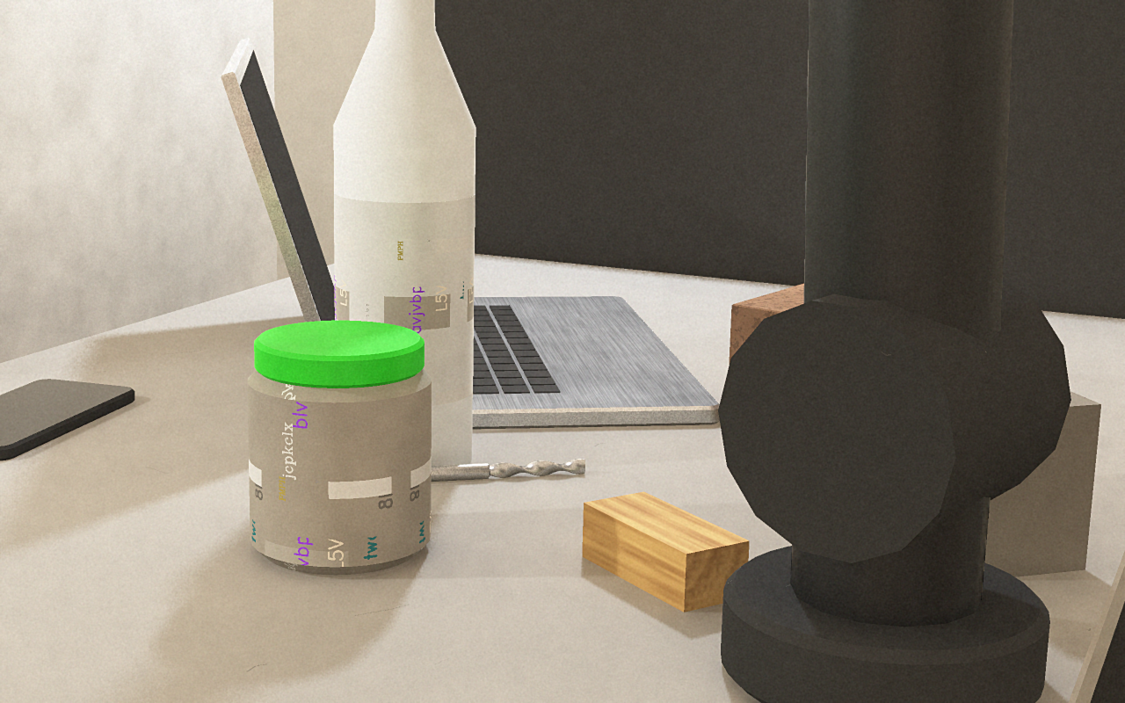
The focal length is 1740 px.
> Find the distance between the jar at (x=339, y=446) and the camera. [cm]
about 77.5cm
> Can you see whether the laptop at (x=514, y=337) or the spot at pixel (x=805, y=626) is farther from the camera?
the laptop at (x=514, y=337)
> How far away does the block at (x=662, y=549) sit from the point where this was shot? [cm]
about 76.9cm
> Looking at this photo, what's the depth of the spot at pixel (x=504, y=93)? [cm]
about 157.8cm
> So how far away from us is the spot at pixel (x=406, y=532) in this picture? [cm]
about 80.1cm
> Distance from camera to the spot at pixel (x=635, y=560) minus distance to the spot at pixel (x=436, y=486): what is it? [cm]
about -13.9cm
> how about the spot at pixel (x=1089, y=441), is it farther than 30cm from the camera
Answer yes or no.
yes
